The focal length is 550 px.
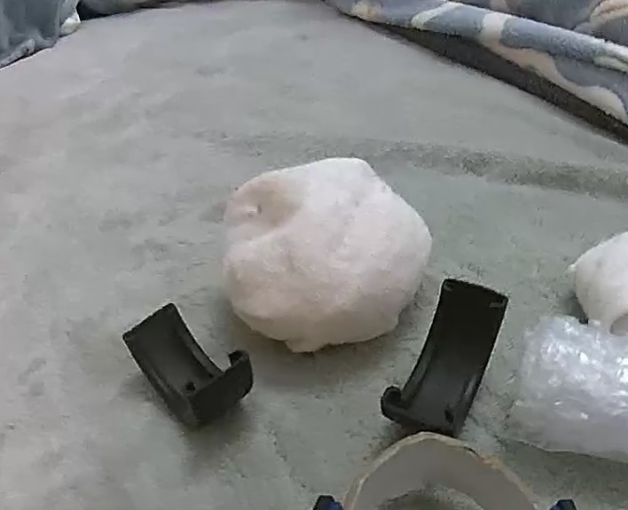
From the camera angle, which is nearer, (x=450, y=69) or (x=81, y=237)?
(x=81, y=237)

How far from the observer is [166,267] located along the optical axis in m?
0.220

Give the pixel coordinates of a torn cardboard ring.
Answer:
(449,466)

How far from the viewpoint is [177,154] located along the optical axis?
1.010 ft

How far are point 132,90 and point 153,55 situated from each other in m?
0.122

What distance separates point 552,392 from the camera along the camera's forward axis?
127 mm

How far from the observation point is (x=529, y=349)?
0.136 m

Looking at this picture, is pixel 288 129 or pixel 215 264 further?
pixel 288 129

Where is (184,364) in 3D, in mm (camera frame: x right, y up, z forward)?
(-41, -32, 164)

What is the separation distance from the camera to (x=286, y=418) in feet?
0.501

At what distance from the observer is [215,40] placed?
55.5cm

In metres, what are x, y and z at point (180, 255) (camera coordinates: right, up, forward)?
(-0.056, 0.001, 0.225)

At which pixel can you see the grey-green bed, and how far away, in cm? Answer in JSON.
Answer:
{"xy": [50, 231], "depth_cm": 25.8}

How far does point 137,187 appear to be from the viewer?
0.280 metres

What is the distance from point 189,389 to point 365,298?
0.059 m

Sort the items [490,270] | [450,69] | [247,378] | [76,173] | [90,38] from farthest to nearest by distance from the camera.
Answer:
[90,38], [450,69], [76,173], [490,270], [247,378]

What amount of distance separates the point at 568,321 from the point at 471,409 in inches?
1.50

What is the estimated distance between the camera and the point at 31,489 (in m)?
0.140

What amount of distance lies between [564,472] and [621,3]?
14.74 inches
